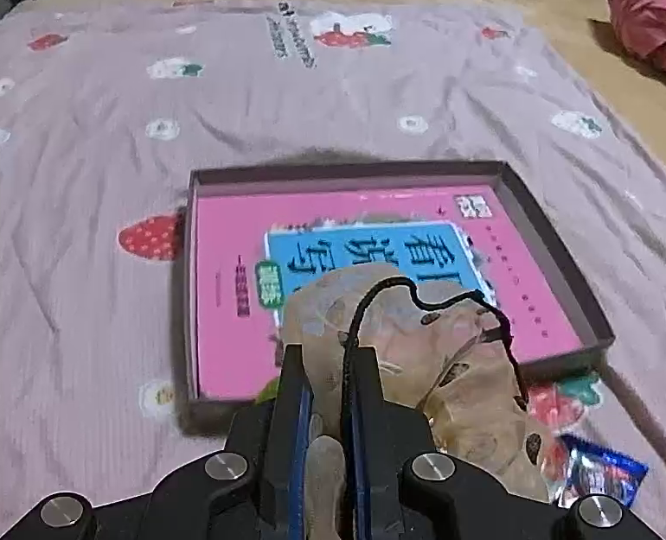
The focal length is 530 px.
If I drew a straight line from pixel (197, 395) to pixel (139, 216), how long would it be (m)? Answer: 0.196 metres
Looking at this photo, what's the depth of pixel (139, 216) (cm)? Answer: 44.0 centimetres
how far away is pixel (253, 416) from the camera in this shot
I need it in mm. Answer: 93 millimetres
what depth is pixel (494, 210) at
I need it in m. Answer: 0.488 metres
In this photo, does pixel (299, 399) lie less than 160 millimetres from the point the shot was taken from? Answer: yep
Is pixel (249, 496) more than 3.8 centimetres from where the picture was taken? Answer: yep
